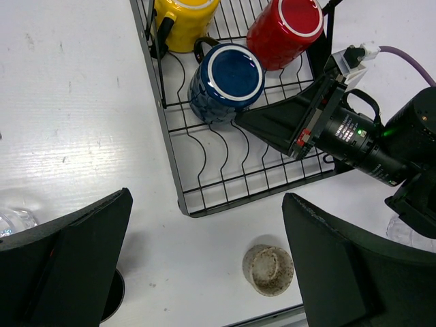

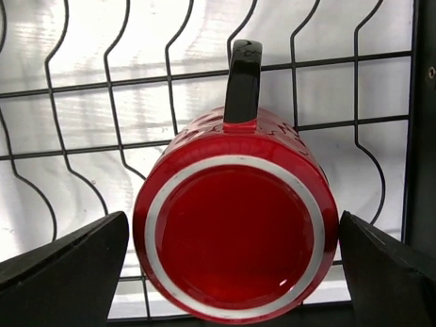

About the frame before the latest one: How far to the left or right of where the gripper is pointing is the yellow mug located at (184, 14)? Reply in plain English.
The lateral offset of the yellow mug located at (184, 14) from the gripper fingertips is 3.6cm left.
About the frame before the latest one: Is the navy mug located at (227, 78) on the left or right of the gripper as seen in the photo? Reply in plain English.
Measured against the claw, the navy mug located at (227, 78) lies right.
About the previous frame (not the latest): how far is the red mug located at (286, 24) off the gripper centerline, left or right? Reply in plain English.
For the fingers to line up with the red mug located at (286, 24), the hand should shift 9.5cm right.
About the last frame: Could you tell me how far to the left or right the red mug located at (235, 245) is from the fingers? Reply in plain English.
Seen from the wrist camera, the red mug located at (235, 245) is offset from the fingertips by 0.2cm right.
